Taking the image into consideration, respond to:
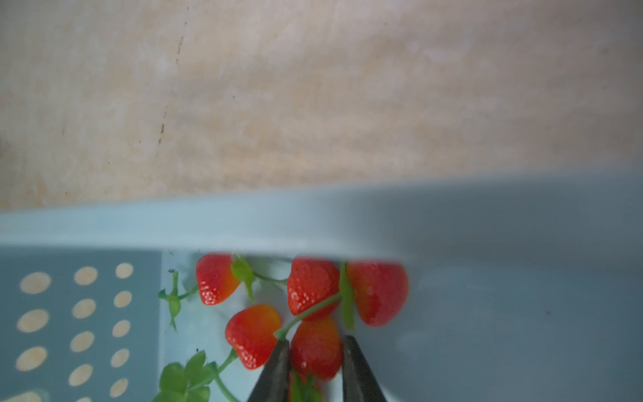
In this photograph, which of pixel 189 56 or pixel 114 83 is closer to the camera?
pixel 189 56

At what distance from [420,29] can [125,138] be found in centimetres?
19.7

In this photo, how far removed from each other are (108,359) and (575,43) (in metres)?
0.24

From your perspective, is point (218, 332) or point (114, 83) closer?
point (218, 332)

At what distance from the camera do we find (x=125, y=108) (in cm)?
16.5

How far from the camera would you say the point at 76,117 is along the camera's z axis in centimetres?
19.0

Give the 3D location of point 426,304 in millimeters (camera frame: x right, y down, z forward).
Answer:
(42, 35, 87)

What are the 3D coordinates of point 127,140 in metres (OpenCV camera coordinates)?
(-0.138, -0.046, 0.163)

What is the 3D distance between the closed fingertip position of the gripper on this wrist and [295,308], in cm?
1.5

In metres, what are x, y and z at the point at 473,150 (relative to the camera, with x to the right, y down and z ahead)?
(0.058, -0.020, 0.084)

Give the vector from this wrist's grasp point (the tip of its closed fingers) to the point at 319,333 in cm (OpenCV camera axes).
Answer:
(0.0, -0.3, -0.3)

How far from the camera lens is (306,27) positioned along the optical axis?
0.367 ft

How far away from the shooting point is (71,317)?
0.371ft

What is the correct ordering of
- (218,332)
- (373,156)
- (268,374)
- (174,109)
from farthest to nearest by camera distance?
(174,109) > (218,332) > (373,156) > (268,374)

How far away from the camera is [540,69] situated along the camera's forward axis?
0.254 ft

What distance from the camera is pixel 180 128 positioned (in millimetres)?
143

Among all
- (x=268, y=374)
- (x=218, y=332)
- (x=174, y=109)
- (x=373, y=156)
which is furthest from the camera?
(x=174, y=109)

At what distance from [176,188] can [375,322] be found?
0.14 m

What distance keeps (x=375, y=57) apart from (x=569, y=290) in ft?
0.35

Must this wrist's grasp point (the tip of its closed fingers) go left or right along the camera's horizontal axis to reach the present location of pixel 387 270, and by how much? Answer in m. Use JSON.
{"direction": "right", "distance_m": 0.027}

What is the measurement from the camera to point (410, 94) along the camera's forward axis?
0.09 m

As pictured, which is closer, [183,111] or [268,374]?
[268,374]

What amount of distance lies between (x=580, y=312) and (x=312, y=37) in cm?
14.4

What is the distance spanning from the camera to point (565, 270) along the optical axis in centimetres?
7.3

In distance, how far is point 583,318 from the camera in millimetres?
70

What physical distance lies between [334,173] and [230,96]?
7.7 centimetres

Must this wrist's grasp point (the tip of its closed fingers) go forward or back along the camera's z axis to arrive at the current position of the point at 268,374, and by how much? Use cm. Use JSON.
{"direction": "back", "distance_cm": 2.4}
